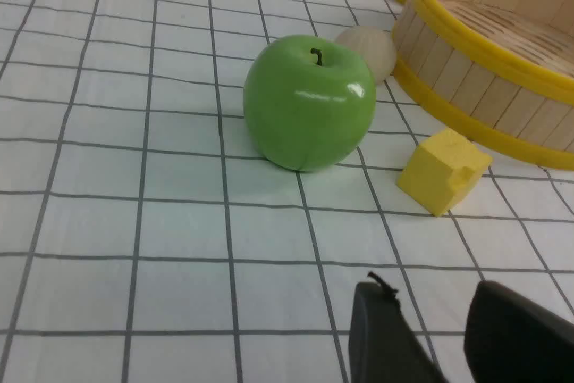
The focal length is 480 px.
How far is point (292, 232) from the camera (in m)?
0.267
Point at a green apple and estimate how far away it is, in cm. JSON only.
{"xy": [310, 86], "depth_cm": 25.6}
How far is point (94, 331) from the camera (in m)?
0.208
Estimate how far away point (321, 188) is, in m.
0.296
